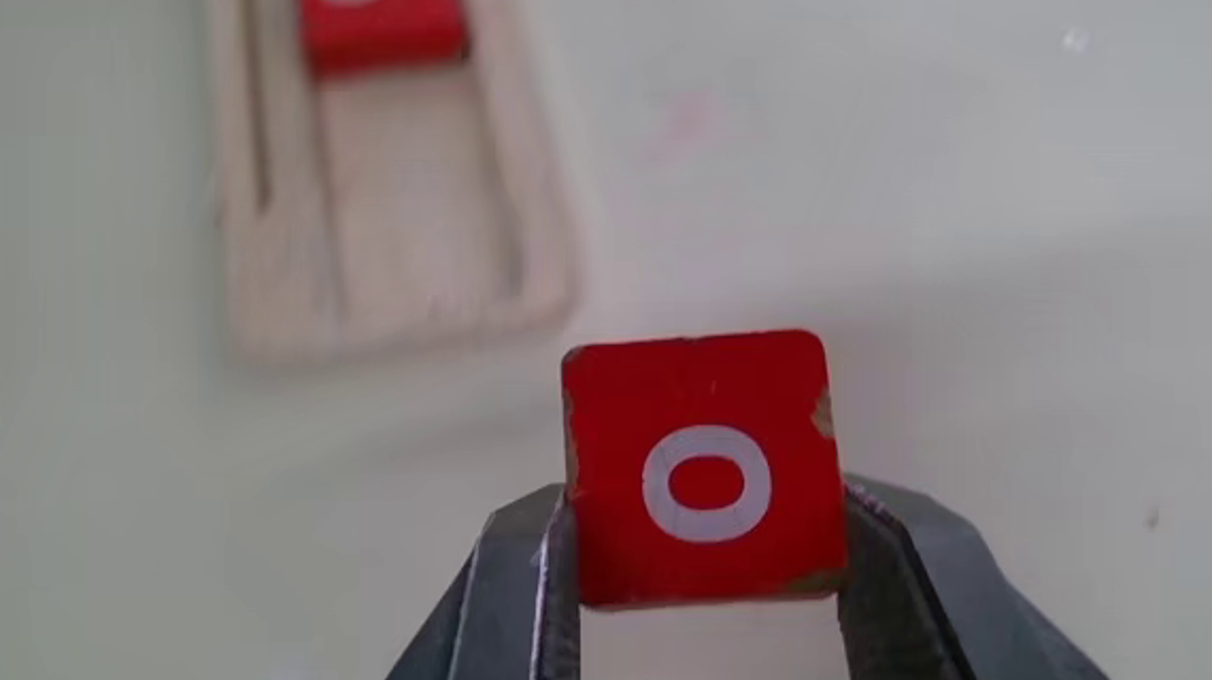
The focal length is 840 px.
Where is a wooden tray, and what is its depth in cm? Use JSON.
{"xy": [392, 200], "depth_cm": 15.9}
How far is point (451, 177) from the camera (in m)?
0.162
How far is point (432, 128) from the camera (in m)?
0.166
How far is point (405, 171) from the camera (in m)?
0.161
